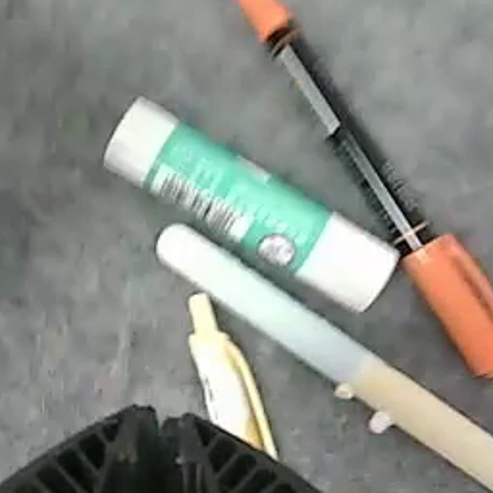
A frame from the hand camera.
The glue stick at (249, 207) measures 2.1 cm across.
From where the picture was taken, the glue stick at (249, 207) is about 22.6 cm away.
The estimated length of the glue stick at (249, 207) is 8.2 cm.
